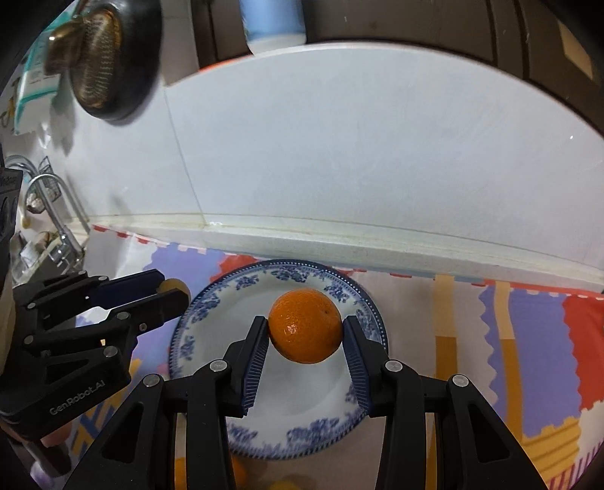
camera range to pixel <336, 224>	0.259 metres.
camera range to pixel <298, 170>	0.224 metres.
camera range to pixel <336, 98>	0.163 metres.
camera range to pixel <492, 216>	0.187 metres.
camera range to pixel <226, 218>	0.300 metres.
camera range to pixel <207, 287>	0.264 metres.
